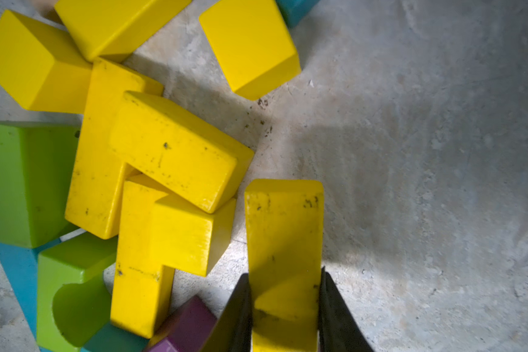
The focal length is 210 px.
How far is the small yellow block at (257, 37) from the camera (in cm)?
8.6
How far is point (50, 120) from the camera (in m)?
0.126
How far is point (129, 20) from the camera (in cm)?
10.1
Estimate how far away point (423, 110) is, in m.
0.106
